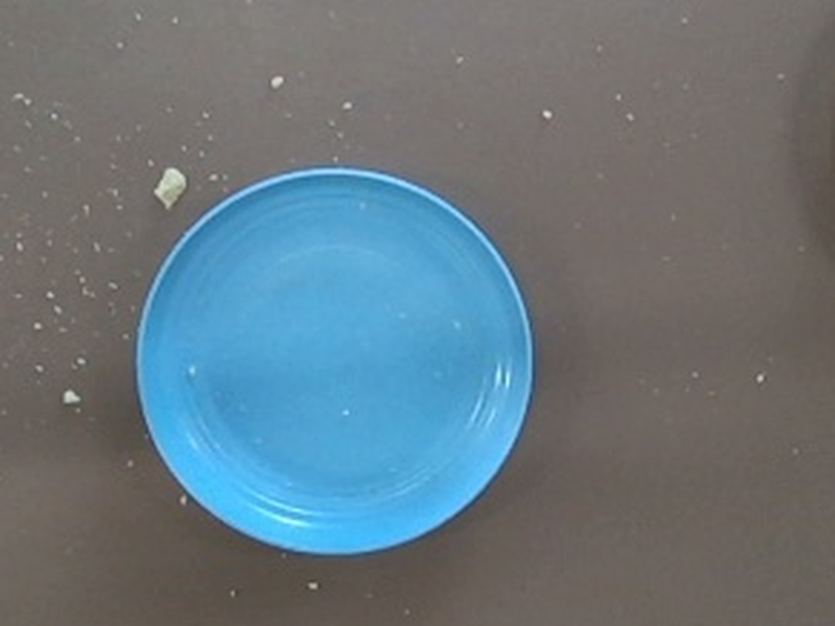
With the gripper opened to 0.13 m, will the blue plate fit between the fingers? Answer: No.
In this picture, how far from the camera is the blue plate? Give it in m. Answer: Approximately 0.575 m.
